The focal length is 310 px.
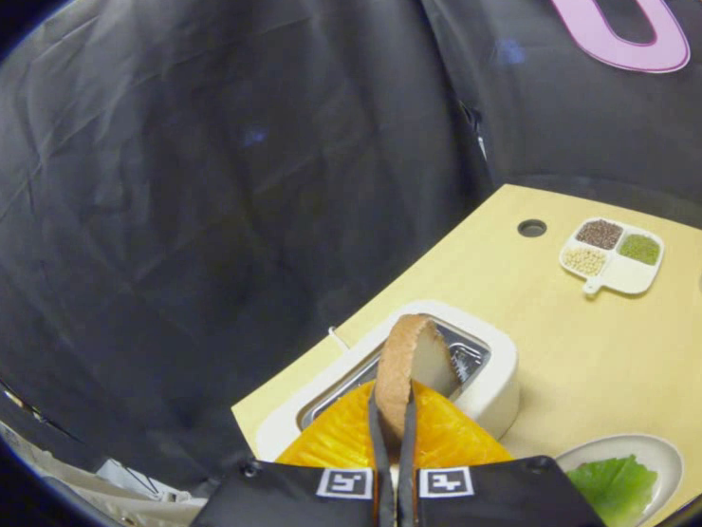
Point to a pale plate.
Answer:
(659, 454)

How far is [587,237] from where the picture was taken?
0.386 meters

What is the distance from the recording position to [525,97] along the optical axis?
51.0 cm

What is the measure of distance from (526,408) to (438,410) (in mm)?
247

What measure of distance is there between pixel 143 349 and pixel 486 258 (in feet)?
2.512

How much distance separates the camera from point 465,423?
3.74 inches

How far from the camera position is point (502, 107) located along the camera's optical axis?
0.569 m

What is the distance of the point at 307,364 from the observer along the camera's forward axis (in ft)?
1.507

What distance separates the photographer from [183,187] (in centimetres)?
52.8

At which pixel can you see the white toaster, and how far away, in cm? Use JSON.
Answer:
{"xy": [489, 390], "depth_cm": 15.8}

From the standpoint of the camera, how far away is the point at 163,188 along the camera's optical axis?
0.508 m

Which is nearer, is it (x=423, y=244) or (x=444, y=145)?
(x=444, y=145)

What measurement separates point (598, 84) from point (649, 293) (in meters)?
0.464

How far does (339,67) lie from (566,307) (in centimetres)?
67.7

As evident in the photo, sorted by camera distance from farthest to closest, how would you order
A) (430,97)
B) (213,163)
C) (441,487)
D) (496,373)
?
(430,97)
(213,163)
(496,373)
(441,487)

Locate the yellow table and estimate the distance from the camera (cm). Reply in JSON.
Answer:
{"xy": [626, 357], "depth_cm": 24.0}

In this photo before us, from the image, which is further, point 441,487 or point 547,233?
point 547,233

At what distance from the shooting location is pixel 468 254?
502 millimetres

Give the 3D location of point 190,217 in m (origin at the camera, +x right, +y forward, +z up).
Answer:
(-0.322, 0.555, 0.101)

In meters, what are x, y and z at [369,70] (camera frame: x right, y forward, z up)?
(0.022, 0.570, 0.493)
